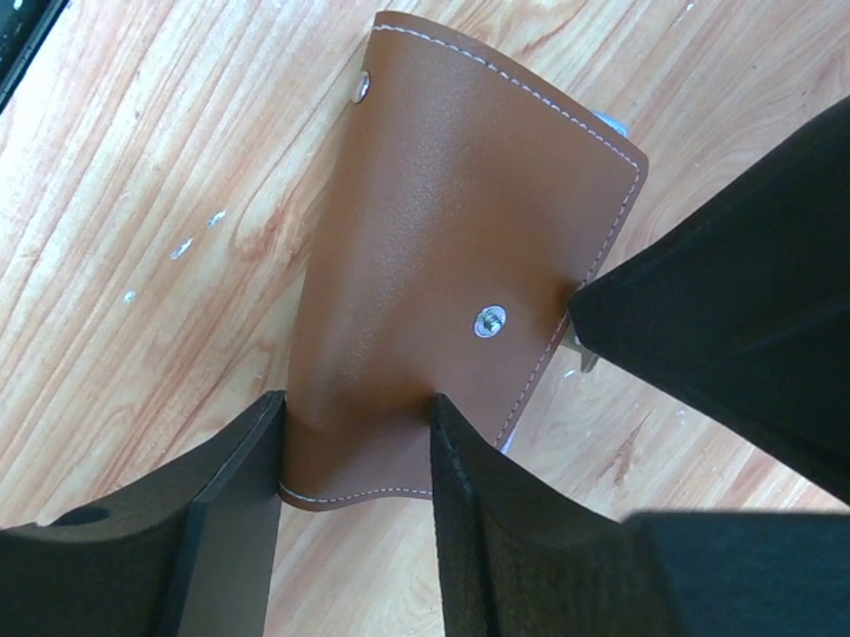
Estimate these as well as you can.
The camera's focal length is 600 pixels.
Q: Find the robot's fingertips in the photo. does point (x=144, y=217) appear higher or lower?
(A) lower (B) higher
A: B
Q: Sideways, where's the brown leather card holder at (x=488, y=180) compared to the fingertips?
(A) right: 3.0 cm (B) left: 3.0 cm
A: A
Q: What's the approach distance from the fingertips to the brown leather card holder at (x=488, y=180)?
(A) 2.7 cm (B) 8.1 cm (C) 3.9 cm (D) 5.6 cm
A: A
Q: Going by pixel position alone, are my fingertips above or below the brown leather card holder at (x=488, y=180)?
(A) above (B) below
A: B
